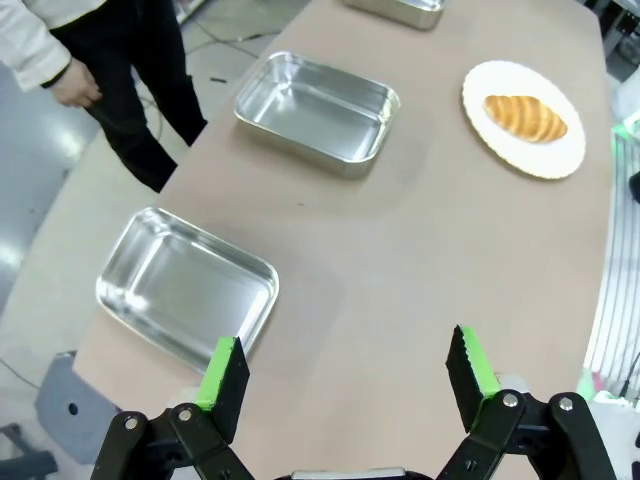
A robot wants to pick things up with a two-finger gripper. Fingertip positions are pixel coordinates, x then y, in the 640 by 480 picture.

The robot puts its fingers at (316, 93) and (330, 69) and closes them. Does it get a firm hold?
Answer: Yes

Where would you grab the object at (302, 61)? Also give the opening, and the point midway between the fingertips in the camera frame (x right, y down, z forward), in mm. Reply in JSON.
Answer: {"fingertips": [[268, 162], [295, 133]], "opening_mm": 52, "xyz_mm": [-46, -119, 427]}

